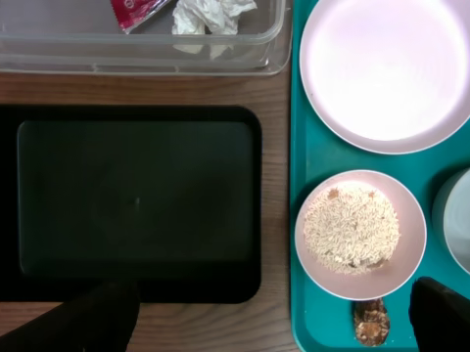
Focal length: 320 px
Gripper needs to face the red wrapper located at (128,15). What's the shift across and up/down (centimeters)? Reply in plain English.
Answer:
13.6 cm to the left and 7.8 cm up, roughly.
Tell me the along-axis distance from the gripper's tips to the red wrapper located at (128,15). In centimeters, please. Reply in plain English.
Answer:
Something like 25.7 cm.
